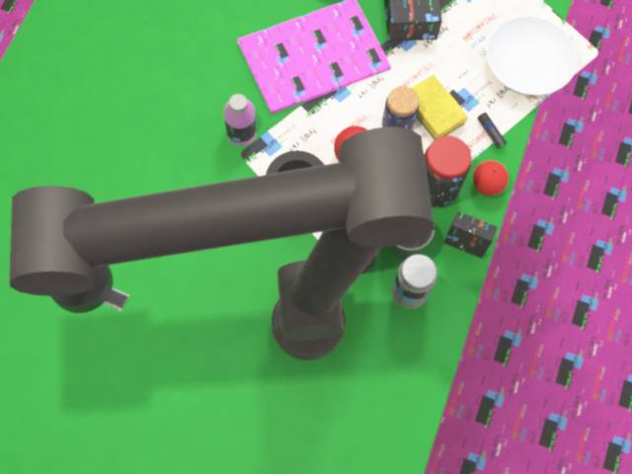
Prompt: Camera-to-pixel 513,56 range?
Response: 1.69 metres

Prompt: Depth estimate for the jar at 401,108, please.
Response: 1.55 metres

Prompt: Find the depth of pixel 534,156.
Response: 2.44 metres

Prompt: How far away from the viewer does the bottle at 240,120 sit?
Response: 1.54 metres

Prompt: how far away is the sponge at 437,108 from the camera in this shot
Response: 1.62 metres

